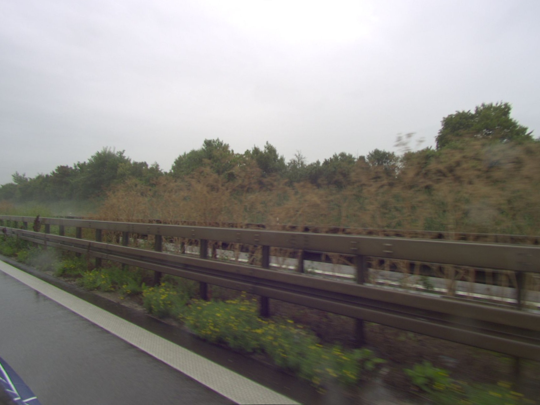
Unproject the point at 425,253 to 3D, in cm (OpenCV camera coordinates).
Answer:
(131, 42, 285)

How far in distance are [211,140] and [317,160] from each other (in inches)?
805

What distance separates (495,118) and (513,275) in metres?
32.0

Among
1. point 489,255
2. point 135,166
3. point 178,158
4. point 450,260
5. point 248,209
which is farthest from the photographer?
point 135,166

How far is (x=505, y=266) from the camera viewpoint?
2.55 meters

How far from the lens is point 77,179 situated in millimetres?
79290

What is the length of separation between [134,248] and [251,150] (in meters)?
34.8

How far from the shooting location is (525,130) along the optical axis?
27719 millimetres

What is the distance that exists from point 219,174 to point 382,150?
24886mm

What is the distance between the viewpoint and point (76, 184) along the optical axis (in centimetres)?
7811

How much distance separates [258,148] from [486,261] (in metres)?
43.8

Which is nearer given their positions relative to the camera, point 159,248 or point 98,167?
point 159,248

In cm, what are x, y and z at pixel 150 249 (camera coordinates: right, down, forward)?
(-413, 157, 1155)

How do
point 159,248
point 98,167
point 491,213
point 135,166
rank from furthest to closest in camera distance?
1. point 98,167
2. point 135,166
3. point 159,248
4. point 491,213

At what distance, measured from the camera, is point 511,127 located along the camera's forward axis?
1083 inches

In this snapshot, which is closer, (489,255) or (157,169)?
(489,255)

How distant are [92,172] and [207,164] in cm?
3878

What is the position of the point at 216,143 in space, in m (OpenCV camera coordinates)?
(-8.30, -8.90, 52.31)

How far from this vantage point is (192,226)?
8565 mm

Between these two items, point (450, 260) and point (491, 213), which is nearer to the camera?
point (450, 260)

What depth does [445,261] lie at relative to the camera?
282cm

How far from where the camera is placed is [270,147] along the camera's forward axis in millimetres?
45988

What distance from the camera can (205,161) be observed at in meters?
49.2
